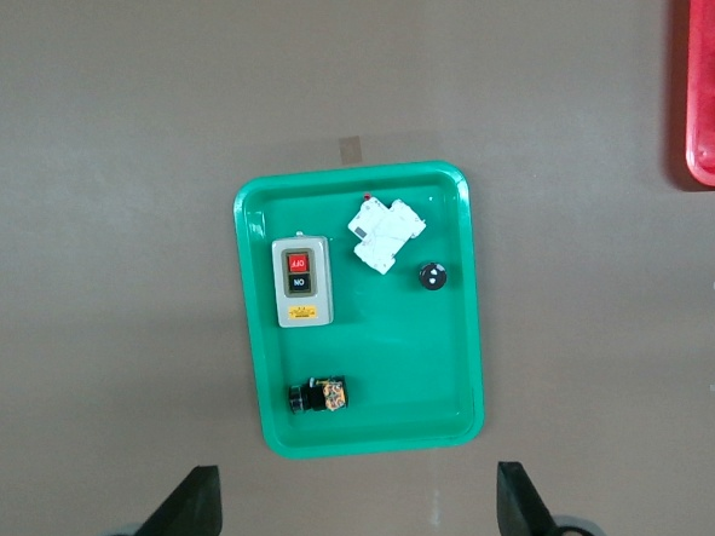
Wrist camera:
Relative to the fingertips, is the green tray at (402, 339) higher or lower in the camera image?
Higher
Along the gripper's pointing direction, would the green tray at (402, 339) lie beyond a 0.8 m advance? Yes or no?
No
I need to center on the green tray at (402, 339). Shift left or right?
right
